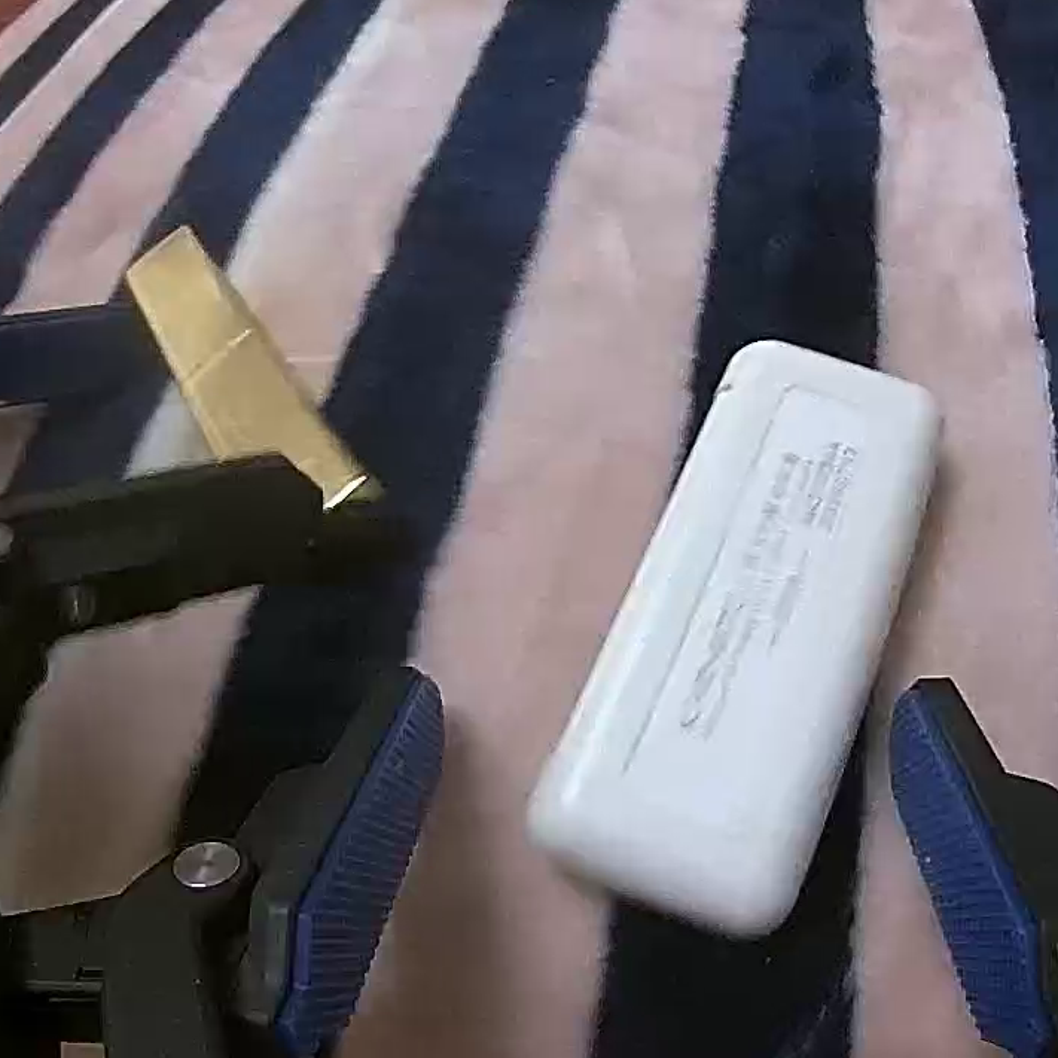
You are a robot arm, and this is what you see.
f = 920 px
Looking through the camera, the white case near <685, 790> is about 104 mm away.
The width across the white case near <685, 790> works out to 34 mm.
